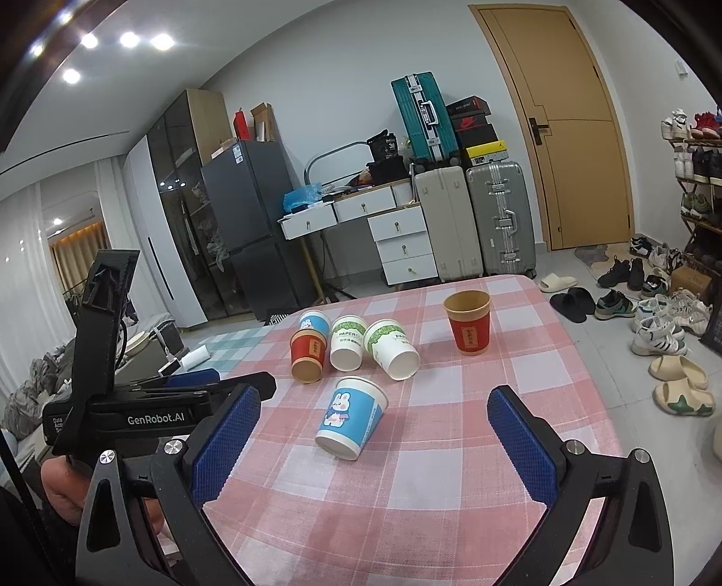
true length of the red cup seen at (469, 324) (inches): 4
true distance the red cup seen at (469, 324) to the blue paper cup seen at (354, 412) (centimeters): 21
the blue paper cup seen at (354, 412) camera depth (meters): 0.30
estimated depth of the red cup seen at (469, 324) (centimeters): 39
